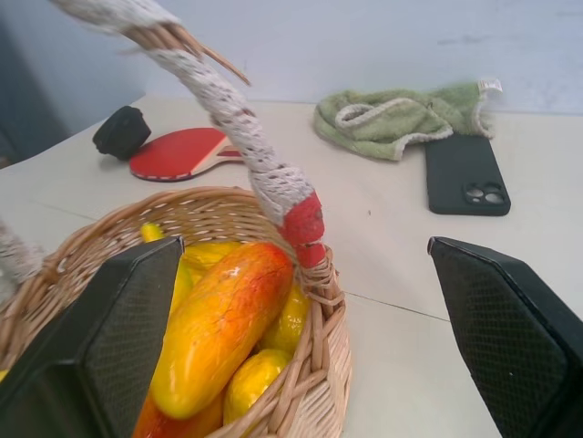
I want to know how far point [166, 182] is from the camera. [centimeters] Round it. It's 48 cm away.
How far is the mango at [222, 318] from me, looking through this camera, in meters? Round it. 0.18 m or so.
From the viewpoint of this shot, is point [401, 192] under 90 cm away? yes
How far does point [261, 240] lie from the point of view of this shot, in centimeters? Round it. Depth: 30 cm.
